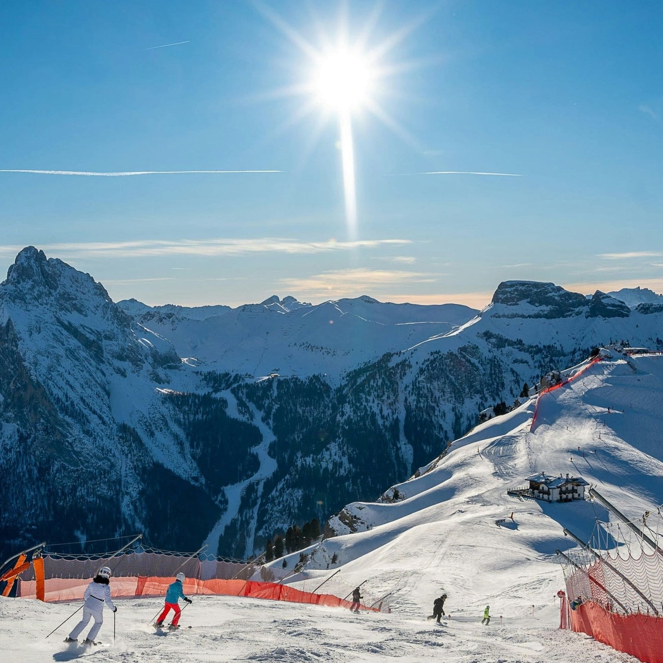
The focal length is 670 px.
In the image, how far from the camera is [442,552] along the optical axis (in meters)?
52.2

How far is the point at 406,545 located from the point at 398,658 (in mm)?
43579

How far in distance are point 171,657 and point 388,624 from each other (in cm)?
1141

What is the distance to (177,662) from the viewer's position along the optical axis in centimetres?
1287

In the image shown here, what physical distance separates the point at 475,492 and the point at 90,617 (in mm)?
64739

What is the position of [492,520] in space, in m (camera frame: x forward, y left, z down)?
(60.49, -14.54, 17.06)

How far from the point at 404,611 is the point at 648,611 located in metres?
19.9

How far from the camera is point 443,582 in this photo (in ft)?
140

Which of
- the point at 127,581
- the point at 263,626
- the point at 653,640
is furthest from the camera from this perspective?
the point at 127,581

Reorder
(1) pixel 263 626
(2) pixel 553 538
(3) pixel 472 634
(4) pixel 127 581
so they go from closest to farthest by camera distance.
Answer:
(1) pixel 263 626 < (3) pixel 472 634 < (4) pixel 127 581 < (2) pixel 553 538

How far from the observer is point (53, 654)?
13.0 metres

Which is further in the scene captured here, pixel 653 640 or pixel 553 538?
pixel 553 538

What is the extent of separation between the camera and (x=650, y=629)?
15319mm

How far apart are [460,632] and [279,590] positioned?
505 inches

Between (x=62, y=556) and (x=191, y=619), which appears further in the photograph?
(x=62, y=556)

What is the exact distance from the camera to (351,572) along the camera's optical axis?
179 ft

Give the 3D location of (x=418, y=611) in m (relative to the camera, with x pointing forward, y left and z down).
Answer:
(34.99, -4.53, 14.63)

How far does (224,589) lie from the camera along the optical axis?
32960 millimetres

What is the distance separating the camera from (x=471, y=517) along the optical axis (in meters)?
62.6

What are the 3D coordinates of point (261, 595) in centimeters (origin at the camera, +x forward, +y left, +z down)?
(3323, 348, 1314)

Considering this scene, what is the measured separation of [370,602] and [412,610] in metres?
4.92

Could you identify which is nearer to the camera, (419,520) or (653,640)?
(653,640)

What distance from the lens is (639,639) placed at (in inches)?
631
